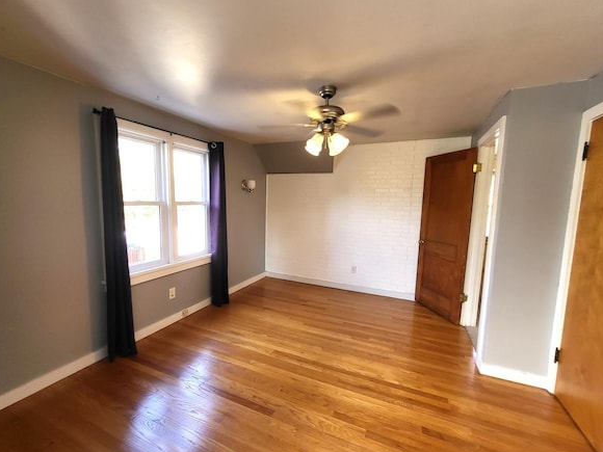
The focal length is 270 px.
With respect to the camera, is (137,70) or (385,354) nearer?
(137,70)

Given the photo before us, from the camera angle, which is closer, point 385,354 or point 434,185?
point 385,354

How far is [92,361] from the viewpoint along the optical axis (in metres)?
2.23

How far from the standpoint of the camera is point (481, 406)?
1.97 metres

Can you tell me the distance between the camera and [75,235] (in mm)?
2080

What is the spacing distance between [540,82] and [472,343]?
94.2 inches

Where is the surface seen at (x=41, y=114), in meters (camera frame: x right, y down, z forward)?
(-1.87, -0.80, 1.86)

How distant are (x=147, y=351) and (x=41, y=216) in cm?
146

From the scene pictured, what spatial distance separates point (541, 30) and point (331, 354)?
2.65 meters

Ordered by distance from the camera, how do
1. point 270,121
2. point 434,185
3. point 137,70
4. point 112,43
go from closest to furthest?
point 112,43 → point 137,70 → point 270,121 → point 434,185

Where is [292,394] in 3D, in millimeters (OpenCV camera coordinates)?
(-72, 1269, 1997)

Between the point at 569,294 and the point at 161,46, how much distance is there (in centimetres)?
317

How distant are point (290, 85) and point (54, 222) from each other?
207cm

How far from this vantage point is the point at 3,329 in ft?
5.59

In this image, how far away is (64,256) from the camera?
2.01 m

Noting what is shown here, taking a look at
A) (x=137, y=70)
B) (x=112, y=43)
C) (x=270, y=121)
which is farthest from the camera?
(x=270, y=121)

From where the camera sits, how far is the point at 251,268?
4.58 m

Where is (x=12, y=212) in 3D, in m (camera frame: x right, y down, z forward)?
(-1.95, -0.09, 1.73)

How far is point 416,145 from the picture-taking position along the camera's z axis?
390cm

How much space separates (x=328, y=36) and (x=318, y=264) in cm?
362

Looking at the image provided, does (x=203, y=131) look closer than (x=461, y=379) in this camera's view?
No

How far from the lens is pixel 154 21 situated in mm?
1314

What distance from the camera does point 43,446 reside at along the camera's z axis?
1.47m
